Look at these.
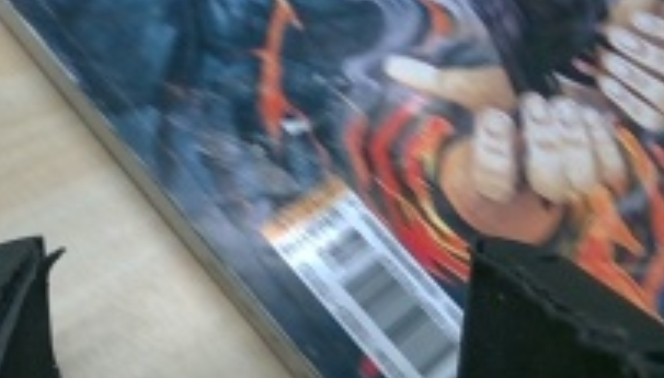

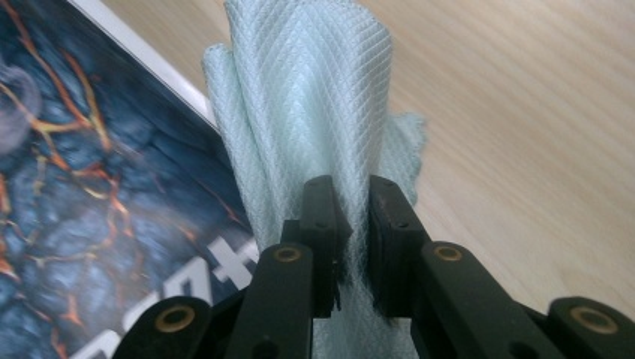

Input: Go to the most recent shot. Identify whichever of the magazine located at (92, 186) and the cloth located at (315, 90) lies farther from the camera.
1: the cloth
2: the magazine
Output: 2
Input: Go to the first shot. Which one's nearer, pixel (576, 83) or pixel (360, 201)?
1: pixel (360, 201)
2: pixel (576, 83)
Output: 1
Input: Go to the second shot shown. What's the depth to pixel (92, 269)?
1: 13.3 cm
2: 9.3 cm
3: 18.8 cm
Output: 1
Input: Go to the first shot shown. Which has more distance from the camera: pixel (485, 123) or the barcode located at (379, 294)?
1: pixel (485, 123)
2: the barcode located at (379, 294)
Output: 1
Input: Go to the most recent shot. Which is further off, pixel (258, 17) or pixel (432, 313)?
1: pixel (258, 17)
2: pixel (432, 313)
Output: 1
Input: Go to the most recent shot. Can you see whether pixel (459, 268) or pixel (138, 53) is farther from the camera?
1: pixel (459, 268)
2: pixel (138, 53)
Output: 2
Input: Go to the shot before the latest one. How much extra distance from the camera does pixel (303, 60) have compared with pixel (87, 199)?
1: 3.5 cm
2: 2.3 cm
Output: 2
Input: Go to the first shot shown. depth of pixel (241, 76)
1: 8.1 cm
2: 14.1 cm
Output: 2
